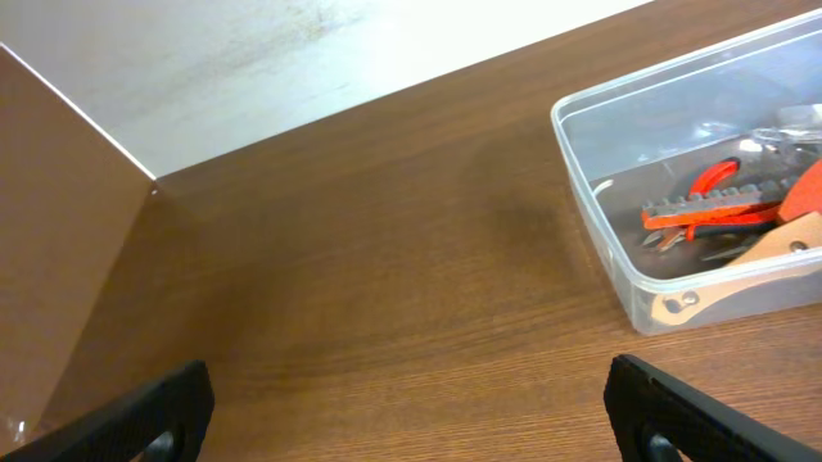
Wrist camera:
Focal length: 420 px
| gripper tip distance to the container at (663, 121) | 37 cm. |
